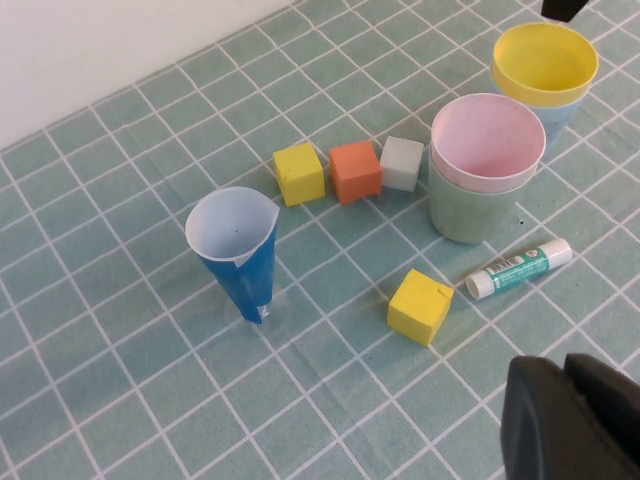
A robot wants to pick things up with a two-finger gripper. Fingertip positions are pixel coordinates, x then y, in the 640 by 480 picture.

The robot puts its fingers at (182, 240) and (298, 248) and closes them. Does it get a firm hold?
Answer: Yes

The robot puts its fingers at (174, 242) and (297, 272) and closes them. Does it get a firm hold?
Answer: Yes

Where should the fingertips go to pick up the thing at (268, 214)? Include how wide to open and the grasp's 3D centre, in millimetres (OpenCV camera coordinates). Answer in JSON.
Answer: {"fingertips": [[179, 264], [300, 230]], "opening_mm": 80, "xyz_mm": [-52, 0, 393]}

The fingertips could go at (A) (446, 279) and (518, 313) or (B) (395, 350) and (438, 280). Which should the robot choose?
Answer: B

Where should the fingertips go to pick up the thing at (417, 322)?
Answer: [[384, 296], [453, 333]]

